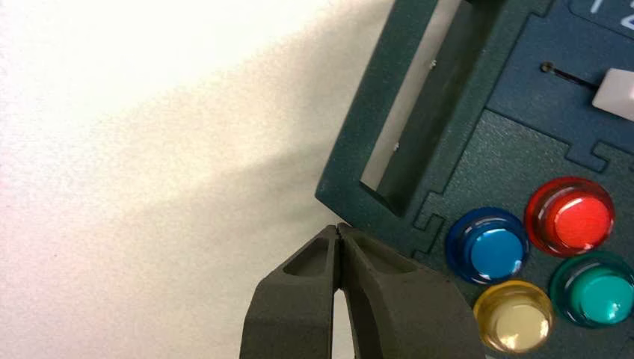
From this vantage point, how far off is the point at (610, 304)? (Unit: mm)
It's about 121 millimeters away.

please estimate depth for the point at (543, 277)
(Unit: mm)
The depth is 127 millimeters.

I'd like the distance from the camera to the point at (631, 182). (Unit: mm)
119 millimeters.

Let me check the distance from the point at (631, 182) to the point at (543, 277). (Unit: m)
It's about 0.047 meters.

